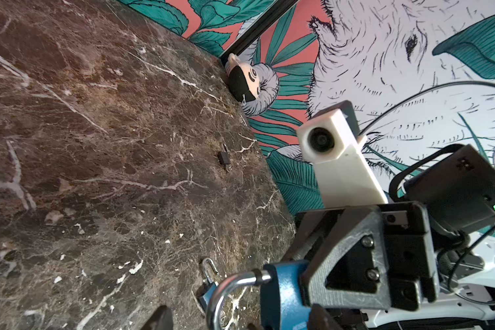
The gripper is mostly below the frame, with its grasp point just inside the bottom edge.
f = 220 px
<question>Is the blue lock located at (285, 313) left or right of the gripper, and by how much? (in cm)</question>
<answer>2.4 cm right</answer>
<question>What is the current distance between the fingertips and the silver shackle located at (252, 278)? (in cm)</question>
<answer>Approx. 1.8 cm</answer>
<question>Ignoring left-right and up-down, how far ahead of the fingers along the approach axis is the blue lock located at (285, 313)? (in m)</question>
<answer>Approx. 0.013 m</answer>
